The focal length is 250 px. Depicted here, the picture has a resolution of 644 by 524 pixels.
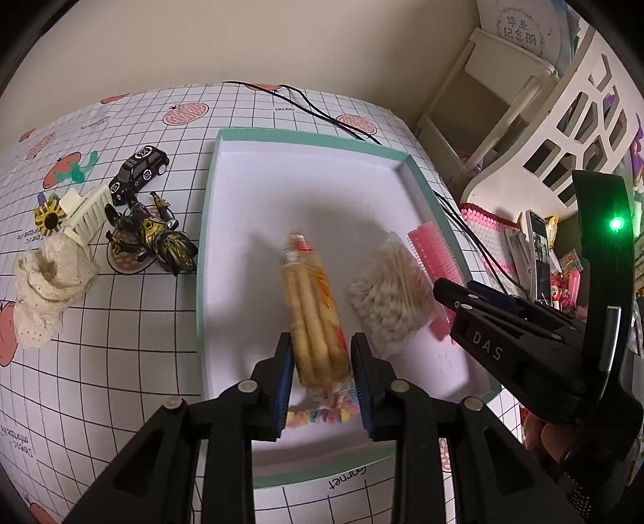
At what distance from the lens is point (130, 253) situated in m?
0.14

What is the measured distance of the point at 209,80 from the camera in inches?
11.95

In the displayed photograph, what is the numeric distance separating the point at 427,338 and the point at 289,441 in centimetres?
14.1

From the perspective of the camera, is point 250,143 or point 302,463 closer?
point 302,463

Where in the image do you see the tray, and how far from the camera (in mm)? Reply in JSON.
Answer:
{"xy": [306, 139], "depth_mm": 241}

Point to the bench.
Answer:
(89, 213)

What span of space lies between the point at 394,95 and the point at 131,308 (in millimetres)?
583

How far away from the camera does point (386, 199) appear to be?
0.853ft

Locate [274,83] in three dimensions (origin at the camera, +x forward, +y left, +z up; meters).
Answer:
(0.364, 0.090, 0.374)

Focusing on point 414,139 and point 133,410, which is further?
point 414,139

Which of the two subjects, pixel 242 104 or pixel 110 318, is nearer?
pixel 110 318

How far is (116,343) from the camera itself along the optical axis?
0.416 feet

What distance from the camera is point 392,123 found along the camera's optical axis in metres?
0.38

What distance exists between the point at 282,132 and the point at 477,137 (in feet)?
1.94

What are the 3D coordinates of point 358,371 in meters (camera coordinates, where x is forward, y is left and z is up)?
(0.095, -0.015, -0.038)

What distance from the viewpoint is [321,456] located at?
13.4cm

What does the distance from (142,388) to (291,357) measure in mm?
115

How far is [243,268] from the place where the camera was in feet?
0.58

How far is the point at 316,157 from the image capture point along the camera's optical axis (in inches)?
10.15
